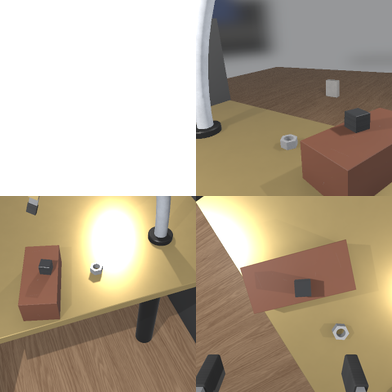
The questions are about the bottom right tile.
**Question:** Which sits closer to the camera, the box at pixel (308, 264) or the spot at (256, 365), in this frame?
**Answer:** the box at pixel (308, 264)

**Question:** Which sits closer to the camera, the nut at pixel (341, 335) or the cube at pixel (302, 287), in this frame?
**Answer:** the cube

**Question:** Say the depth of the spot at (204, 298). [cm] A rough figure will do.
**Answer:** 125 centimetres

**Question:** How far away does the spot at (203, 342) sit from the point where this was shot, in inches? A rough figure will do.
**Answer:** 52 inches

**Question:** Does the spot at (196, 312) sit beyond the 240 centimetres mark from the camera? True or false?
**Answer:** false

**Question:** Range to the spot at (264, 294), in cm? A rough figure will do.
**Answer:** 41 centimetres

